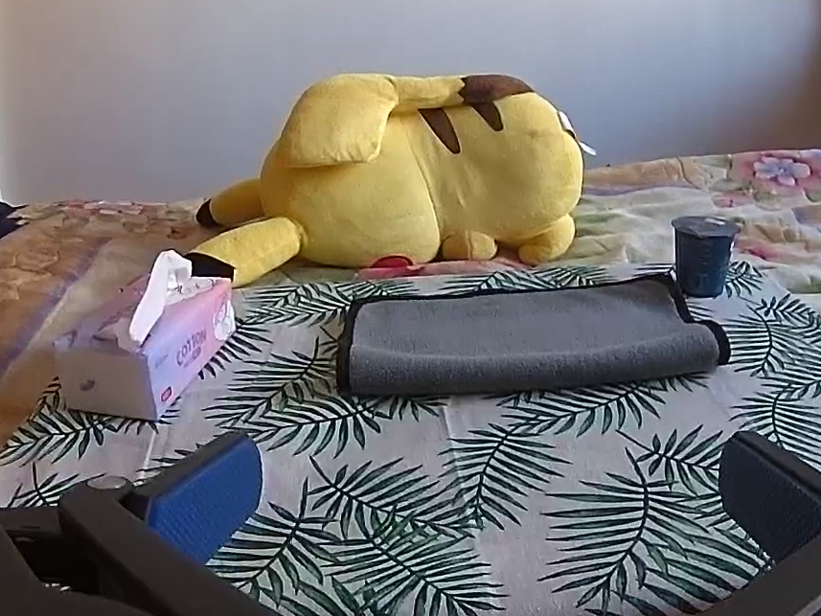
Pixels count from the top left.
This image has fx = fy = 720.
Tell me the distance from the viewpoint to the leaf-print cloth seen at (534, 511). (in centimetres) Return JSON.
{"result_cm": 37.5}
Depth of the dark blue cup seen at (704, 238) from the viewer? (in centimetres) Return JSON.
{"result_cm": 64.8}
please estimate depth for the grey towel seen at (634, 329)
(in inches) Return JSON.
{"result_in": 22.5}
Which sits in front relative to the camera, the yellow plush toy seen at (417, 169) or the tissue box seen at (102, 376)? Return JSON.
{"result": "tissue box"}
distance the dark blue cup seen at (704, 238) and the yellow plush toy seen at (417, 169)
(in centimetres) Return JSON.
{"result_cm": 33.2}
